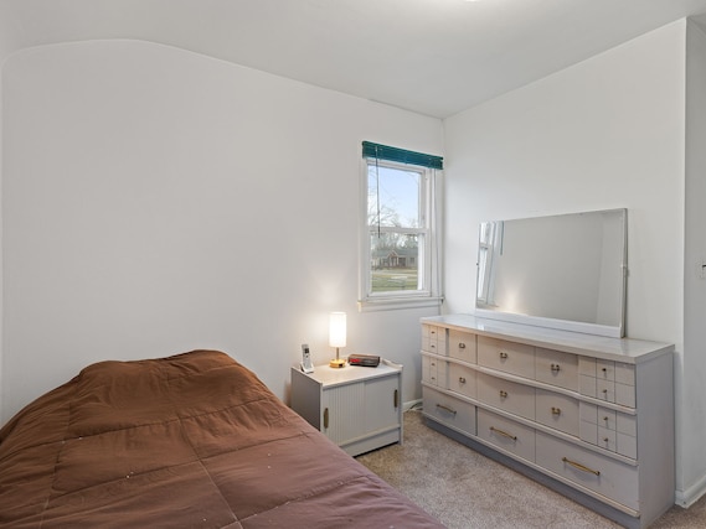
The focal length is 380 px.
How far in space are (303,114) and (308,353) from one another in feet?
5.68

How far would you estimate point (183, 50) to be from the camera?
2.32 meters

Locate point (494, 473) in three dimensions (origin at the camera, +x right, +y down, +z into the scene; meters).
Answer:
(0.87, 1.29, 2.36)

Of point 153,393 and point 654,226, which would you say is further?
point 654,226

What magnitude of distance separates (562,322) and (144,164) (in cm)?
280

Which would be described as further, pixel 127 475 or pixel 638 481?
pixel 638 481

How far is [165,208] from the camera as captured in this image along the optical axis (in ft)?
7.42

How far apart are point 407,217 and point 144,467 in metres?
2.71

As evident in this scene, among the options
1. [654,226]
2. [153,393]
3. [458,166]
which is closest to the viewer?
[153,393]

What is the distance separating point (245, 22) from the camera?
207 cm

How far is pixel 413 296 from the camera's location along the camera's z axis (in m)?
3.41

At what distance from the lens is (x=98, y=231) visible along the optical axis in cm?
206

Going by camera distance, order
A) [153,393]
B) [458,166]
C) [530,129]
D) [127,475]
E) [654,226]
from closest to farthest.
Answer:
[127,475], [153,393], [654,226], [530,129], [458,166]

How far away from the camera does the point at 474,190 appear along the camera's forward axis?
330 cm

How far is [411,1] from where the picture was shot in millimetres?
1916

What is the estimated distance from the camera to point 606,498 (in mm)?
1940

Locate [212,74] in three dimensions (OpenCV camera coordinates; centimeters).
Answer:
(-90, -121, 242)

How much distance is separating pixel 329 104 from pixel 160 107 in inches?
47.6

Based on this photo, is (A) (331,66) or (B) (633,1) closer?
(B) (633,1)

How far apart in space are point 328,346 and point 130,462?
1.71 meters

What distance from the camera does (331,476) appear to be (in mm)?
1226

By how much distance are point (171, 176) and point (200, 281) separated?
2.17 ft

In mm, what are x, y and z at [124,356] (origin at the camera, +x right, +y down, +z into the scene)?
(-1288, 518, 2125)
